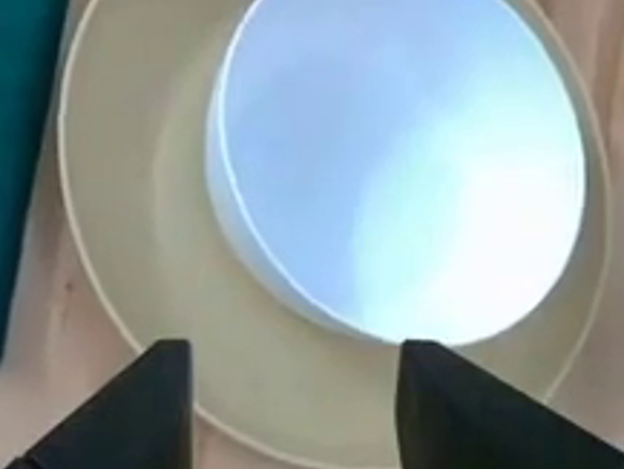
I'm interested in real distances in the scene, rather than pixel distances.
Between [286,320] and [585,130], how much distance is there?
17.8 cm

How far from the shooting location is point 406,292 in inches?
15.85

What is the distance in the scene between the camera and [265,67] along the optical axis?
38.6 cm

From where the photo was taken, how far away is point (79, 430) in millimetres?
78

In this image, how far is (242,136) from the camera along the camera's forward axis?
0.387 m

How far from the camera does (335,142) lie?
41.1 centimetres

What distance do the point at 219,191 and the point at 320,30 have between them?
8.9cm

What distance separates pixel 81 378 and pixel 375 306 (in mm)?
125

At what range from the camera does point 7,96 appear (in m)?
0.352

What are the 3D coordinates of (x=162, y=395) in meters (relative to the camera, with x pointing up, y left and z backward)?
(-0.015, 0.014, -0.087)

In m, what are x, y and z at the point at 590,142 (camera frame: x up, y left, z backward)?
(0.044, -0.130, -0.453)

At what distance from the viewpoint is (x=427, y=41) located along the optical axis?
40.7cm

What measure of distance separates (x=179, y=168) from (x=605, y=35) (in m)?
0.259

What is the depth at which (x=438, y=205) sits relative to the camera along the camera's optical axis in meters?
0.422

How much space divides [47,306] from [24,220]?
0.034 metres

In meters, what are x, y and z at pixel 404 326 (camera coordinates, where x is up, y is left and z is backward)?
(-0.036, -0.035, -0.374)

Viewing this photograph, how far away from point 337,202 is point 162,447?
332mm

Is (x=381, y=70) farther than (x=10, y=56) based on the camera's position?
Yes

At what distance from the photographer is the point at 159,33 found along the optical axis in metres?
0.377
